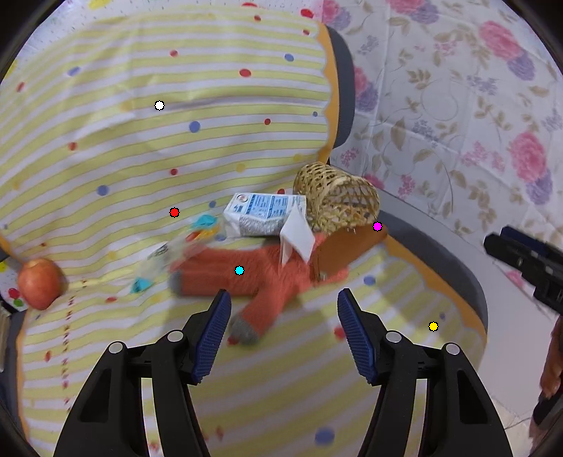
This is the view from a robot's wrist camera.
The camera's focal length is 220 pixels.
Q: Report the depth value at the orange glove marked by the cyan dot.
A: Approx. 0.220 m
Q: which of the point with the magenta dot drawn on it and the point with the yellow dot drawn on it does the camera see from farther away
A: The point with the magenta dot drawn on it
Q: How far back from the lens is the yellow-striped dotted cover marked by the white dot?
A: Approx. 0.179 m
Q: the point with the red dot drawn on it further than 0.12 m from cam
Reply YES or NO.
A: YES
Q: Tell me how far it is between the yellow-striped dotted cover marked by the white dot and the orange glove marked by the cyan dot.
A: Approx. 0.209 m
